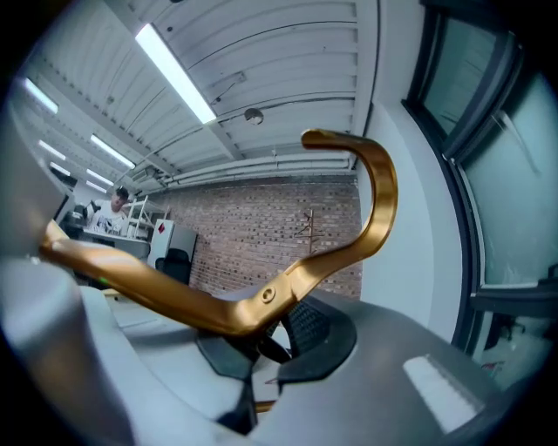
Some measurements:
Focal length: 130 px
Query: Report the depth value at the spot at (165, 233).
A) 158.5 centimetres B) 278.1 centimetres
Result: A) 158.5 centimetres
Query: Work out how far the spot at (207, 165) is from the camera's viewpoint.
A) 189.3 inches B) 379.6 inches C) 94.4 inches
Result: C) 94.4 inches
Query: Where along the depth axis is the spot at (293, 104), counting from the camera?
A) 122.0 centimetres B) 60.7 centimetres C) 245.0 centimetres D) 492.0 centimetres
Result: A) 122.0 centimetres
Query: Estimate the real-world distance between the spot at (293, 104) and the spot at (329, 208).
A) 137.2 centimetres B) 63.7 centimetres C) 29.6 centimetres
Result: A) 137.2 centimetres
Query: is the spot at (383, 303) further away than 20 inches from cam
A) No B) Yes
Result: B) Yes
